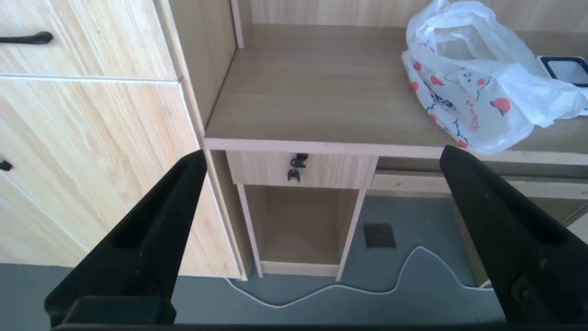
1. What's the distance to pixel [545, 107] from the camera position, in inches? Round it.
17 in
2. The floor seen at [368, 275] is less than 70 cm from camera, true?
No
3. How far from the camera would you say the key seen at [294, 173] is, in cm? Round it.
59 cm
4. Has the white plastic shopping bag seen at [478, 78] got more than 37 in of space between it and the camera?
No
